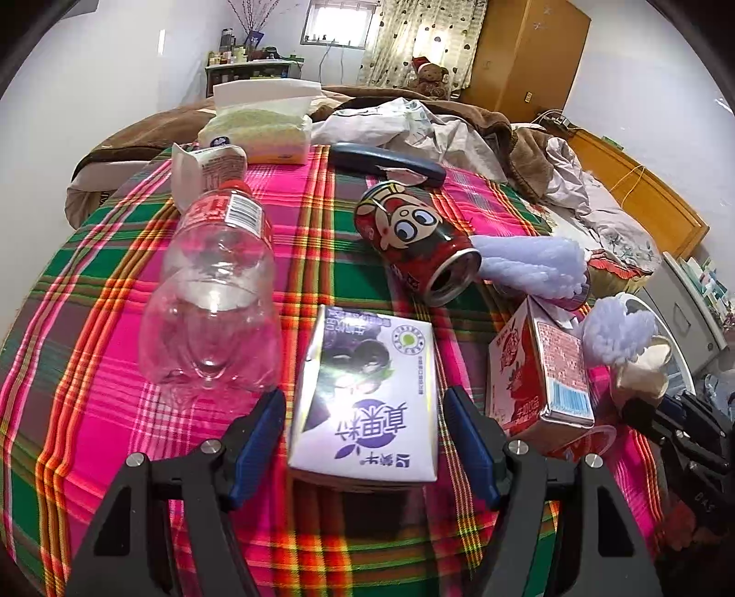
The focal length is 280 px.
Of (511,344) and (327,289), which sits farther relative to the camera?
(327,289)

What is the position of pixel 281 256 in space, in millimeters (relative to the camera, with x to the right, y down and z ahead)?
(-57, -42, 189)

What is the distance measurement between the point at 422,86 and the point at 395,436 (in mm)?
2663

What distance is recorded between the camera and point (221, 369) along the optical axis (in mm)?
88

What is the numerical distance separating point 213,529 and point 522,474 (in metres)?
0.080

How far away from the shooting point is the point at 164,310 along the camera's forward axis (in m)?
0.080

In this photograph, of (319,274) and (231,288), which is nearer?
(231,288)

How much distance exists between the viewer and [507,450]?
7.1 centimetres

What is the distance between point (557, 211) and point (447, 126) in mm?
536

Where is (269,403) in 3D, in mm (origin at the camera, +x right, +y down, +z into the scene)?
(-35, 32, 98)

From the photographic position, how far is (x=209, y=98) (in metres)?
0.627

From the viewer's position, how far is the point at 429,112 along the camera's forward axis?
0.624 metres

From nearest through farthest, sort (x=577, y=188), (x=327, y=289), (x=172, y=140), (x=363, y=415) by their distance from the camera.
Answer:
(x=363, y=415), (x=327, y=289), (x=172, y=140), (x=577, y=188)

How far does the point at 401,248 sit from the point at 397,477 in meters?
0.127

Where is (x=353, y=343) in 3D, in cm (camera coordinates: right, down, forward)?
(-0.4, 1.0, 11.0)

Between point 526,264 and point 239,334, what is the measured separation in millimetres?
138

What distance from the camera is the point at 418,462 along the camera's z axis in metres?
0.084

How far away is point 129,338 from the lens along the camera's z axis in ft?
0.404

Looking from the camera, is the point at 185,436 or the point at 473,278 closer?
the point at 185,436

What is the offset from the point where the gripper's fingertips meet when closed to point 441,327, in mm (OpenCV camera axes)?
(50, -29, 45)

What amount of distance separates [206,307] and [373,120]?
1.954 feet

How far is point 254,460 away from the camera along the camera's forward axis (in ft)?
0.252

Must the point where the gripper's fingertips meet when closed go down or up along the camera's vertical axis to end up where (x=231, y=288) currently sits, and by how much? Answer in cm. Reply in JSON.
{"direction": "up", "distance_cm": 4.6}

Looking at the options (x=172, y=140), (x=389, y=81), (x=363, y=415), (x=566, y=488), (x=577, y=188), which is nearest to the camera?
(x=566, y=488)

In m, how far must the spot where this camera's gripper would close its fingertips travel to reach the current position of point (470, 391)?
0.063

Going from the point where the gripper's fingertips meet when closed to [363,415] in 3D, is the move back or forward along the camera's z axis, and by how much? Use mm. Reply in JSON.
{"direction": "back", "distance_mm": 38}

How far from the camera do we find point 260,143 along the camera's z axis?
0.264m
